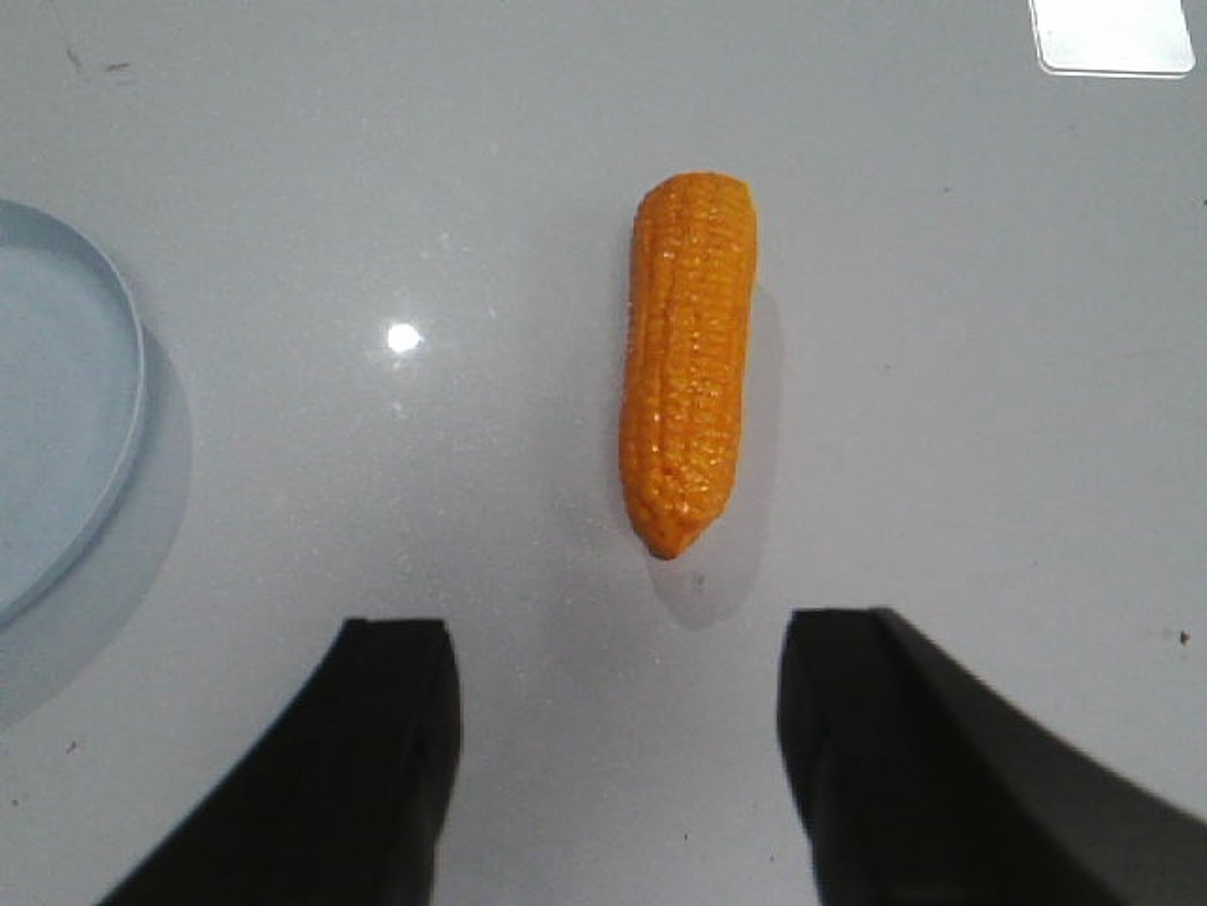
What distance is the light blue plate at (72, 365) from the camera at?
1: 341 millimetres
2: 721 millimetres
1

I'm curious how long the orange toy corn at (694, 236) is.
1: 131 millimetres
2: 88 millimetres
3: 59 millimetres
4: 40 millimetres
1

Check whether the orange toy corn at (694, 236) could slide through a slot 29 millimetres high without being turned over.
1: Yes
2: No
2

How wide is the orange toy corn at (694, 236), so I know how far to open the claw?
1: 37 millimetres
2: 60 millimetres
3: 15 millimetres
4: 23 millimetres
1

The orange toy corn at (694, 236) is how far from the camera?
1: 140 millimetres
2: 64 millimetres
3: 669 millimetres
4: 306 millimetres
4

